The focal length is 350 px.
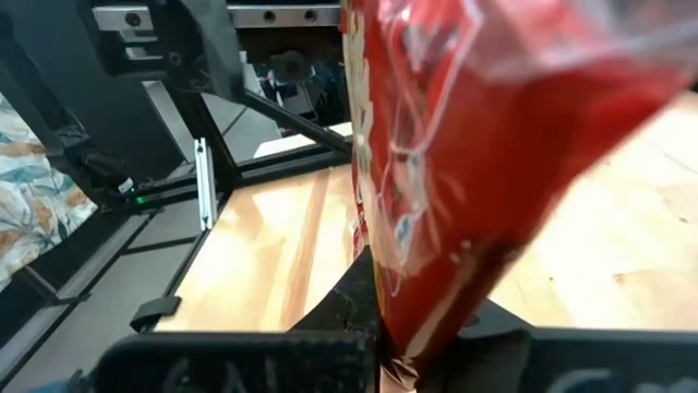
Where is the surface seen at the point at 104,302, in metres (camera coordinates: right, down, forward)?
(-1.261, 0.535, 1.787)

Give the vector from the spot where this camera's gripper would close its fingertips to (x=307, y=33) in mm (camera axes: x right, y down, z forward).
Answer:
(-33, -105, 74)

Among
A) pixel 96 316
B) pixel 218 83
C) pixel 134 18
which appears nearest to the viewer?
pixel 218 83

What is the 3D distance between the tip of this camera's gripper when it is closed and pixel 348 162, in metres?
0.482

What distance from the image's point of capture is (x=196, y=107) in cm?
54.4

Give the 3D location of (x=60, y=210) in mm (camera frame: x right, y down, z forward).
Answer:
(-1696, 69, 2040)

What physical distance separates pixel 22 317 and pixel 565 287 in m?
2.321

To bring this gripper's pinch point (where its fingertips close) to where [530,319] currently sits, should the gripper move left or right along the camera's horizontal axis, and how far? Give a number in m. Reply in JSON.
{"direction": "right", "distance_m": 0.135}

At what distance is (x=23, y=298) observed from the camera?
171.5cm

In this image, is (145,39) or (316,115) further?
(316,115)

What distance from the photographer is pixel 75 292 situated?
1.860 metres

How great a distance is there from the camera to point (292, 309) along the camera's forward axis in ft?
1.185

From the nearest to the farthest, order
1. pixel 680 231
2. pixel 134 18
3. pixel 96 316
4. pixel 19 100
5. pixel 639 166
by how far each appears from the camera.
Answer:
pixel 134 18
pixel 680 231
pixel 639 166
pixel 19 100
pixel 96 316

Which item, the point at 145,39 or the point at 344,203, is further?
the point at 344,203

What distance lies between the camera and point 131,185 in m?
0.682

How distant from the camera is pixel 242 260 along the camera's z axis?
0.453 m

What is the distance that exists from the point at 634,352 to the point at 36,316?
2.443m

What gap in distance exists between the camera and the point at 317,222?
47.6cm

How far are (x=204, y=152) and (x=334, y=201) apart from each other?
237mm

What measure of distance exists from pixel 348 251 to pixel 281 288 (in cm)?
8.5

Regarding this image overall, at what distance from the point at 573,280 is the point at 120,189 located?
72.5 centimetres

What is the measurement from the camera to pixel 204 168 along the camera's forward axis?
1.859 feet

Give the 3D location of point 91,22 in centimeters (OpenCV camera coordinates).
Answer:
(-11.7, -7.9, 15.7)

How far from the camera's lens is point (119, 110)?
8.624 feet

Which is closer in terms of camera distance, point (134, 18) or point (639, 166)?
point (134, 18)

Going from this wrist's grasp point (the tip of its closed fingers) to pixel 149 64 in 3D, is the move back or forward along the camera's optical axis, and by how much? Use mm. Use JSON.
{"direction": "forward", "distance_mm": 67}

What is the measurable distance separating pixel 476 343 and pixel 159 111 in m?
3.501
